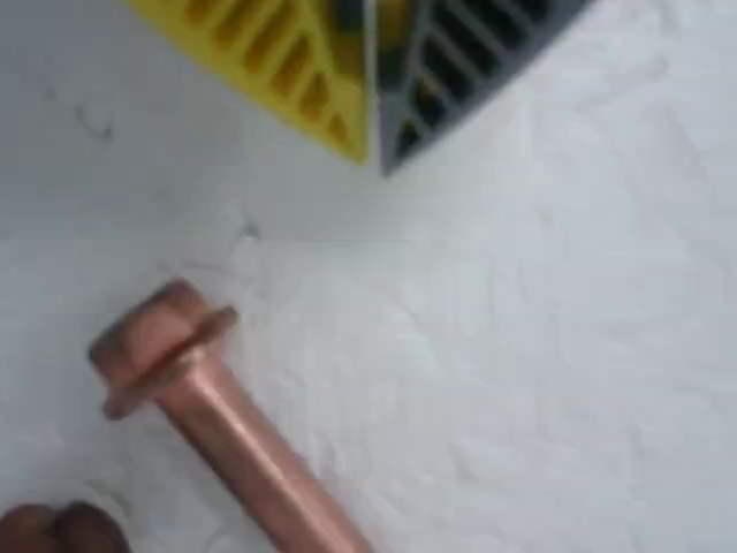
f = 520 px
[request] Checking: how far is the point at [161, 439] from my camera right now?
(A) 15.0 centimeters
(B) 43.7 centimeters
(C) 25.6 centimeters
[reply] (A)
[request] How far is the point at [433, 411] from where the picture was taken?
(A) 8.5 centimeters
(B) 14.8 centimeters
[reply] (B)
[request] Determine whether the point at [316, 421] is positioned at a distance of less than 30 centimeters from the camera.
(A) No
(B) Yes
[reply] (B)
